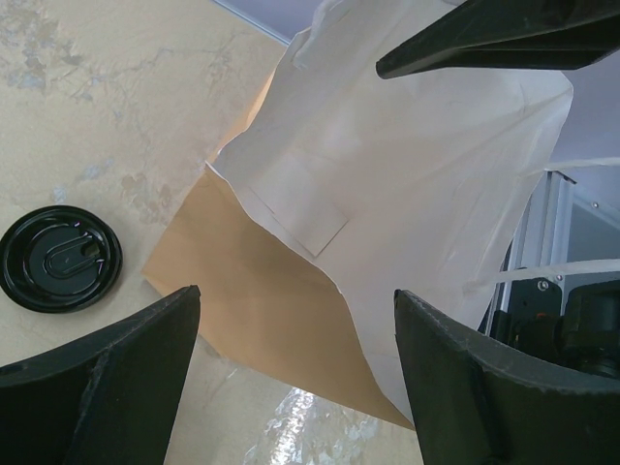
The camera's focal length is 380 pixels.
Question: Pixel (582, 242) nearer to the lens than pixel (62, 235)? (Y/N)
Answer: N

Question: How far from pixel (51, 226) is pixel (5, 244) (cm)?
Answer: 3.5

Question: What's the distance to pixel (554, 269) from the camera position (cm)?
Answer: 49.2

